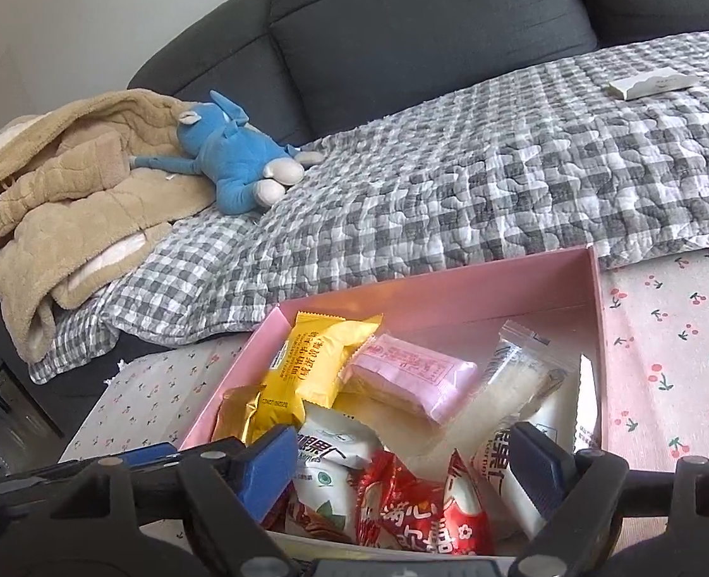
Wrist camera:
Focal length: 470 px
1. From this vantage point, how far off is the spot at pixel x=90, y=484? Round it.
8 cm
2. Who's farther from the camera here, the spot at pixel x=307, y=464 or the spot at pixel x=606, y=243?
the spot at pixel x=606, y=243
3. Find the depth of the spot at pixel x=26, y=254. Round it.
70 cm
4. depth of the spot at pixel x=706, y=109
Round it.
28 cm
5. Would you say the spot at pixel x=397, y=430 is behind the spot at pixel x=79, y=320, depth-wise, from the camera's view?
no
